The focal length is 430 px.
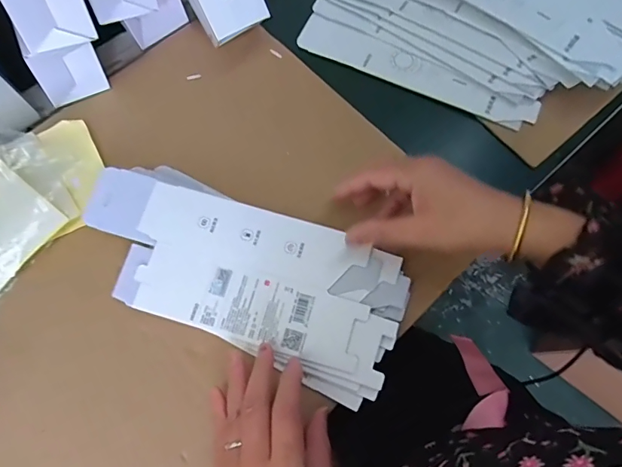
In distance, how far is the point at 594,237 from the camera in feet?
0.981

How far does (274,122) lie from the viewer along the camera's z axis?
0.470 meters

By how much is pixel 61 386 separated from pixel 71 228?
0.144 metres

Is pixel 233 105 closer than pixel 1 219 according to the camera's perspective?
No

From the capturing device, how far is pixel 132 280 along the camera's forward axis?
0.388 m

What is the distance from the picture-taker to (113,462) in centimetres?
35.9

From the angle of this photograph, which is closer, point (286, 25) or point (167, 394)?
point (167, 394)

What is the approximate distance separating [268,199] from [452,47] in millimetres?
270

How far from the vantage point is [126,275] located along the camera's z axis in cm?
39.0

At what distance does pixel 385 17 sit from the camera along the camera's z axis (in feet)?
1.621

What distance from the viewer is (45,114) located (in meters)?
0.460

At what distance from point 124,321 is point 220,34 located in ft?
0.970

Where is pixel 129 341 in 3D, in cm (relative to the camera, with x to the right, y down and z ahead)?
(-16.7, 9.9, 39.1)

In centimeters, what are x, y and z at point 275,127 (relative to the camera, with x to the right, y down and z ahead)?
(-3.9, -11.6, 47.0)

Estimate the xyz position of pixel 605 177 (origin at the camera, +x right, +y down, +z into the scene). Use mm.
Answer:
(890, -169, 1289)

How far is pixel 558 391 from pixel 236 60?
1120mm

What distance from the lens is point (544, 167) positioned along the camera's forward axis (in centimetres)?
45.3

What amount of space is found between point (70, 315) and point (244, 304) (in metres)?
0.162

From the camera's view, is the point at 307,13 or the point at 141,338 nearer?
the point at 141,338

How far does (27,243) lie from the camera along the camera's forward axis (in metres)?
0.392

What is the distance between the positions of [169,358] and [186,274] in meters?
0.078
